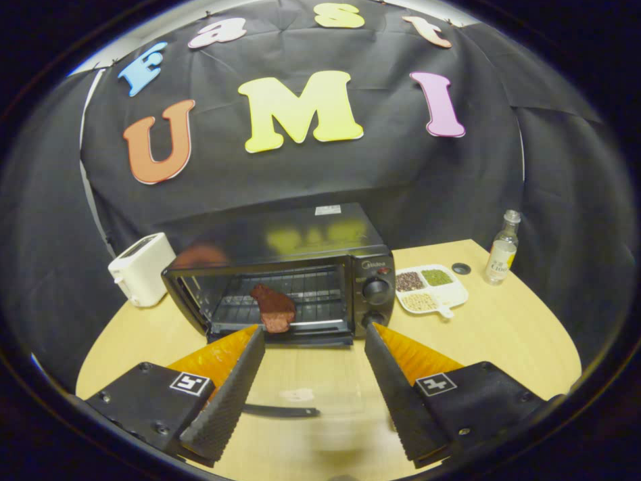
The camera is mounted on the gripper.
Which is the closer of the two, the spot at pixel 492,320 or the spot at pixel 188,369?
the spot at pixel 188,369
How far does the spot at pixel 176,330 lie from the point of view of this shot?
about 37.2 cm
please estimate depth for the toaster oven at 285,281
about 46.6 cm
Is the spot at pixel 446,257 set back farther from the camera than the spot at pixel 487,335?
yes
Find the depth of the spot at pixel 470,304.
about 36.1 cm
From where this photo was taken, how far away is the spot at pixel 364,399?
about 22.1 cm
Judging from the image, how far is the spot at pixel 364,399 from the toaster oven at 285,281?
about 32.2 cm
